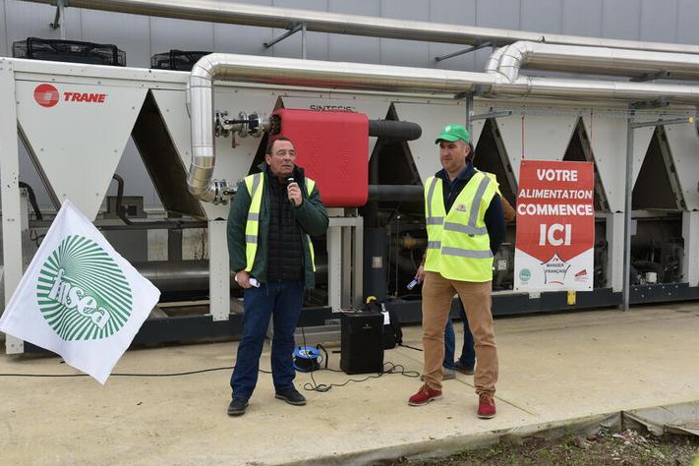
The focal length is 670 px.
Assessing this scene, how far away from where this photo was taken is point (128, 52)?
8.65 meters

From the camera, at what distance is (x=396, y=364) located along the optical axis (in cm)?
545

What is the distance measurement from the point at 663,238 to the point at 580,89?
3.17 m

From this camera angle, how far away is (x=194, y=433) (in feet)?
12.6

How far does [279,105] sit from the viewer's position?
20.9 ft

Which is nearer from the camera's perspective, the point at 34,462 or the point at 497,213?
the point at 34,462

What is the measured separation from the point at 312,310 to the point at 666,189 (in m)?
4.89

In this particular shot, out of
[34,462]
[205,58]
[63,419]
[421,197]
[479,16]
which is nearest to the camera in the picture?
[34,462]

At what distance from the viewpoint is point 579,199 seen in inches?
279

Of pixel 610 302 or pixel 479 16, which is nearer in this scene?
pixel 610 302

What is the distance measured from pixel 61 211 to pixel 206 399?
153 centimetres

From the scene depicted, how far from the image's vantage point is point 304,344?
5801mm

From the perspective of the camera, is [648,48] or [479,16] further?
[479,16]

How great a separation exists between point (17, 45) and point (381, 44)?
17.2 ft

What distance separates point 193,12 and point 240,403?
4863mm

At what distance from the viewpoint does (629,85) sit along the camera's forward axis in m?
7.10

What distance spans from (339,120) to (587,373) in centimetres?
294

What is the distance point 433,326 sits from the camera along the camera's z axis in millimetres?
4331

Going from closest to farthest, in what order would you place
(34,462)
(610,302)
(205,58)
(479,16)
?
(34,462) < (205,58) < (610,302) < (479,16)

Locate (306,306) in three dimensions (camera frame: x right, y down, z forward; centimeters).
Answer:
(-46, 78, 714)

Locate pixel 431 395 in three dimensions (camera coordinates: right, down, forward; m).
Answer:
(0.54, 1.07, 4.42)

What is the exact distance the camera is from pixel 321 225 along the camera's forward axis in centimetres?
424

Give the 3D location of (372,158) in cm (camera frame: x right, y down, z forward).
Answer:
(22, -73, 656)
